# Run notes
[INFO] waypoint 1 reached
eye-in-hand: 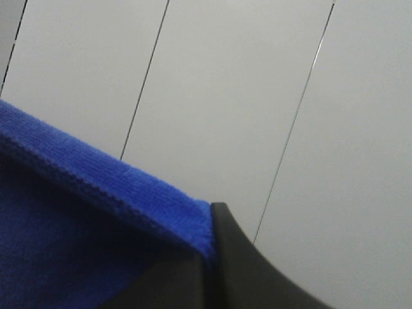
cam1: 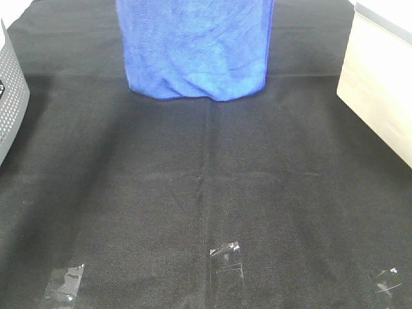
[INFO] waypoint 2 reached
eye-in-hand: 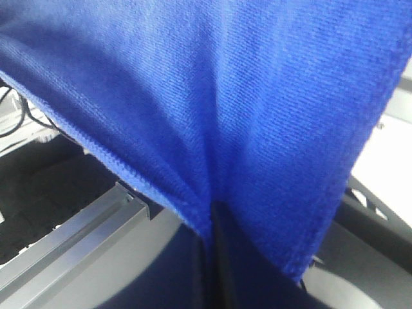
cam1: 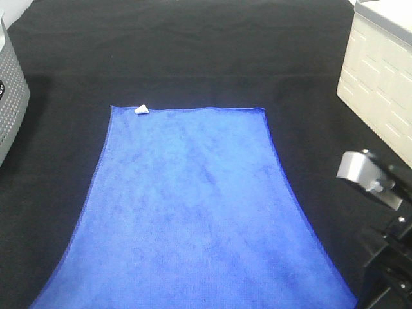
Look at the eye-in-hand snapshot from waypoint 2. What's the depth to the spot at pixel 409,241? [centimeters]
25.5 centimetres.
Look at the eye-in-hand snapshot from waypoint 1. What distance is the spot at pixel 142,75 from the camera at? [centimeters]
88.3 centimetres.
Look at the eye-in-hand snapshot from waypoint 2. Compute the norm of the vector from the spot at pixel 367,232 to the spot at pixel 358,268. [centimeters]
3.8 centimetres.
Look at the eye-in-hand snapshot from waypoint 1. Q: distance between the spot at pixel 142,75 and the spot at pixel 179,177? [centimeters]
29.8 centimetres.
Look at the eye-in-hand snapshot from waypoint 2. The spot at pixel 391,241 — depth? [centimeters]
26.0 centimetres.
